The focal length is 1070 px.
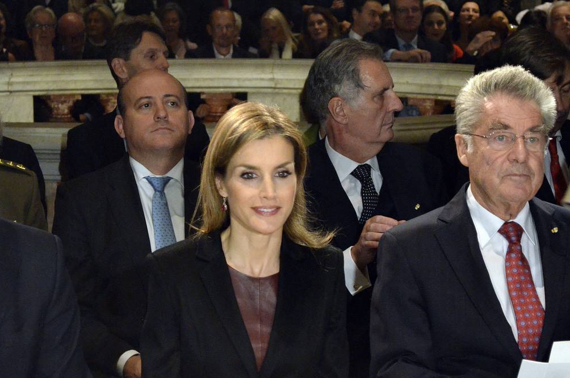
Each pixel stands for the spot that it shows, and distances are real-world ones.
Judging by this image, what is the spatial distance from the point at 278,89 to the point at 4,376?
18.0 feet

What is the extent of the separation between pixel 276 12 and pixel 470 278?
21.5ft

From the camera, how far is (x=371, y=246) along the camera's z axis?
3405mm

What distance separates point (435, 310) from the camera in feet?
9.35

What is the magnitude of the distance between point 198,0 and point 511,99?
8085 millimetres

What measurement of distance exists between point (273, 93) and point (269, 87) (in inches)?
2.2

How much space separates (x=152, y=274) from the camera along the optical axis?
2854mm

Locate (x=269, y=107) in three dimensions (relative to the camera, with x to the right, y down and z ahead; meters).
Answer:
(-0.04, -0.23, 2.98)

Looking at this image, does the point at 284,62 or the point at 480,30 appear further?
the point at 480,30

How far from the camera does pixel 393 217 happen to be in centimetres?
386

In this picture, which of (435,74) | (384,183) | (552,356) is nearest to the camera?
(552,356)

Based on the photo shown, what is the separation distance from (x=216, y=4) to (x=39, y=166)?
20.8 feet

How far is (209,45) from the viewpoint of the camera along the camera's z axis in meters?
8.77

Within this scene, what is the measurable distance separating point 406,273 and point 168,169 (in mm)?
1266

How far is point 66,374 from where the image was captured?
2723 mm

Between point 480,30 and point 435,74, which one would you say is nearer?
point 435,74

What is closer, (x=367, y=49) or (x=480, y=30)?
(x=367, y=49)

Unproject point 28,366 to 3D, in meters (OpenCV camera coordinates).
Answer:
(-0.65, 0.45, 2.68)

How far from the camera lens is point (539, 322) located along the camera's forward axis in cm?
285

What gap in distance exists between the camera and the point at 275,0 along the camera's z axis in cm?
1103

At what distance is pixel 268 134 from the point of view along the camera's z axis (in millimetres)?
2849

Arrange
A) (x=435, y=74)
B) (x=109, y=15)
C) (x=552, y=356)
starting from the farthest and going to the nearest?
(x=109, y=15), (x=435, y=74), (x=552, y=356)

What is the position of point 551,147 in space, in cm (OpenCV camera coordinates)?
(105, -16, 421)
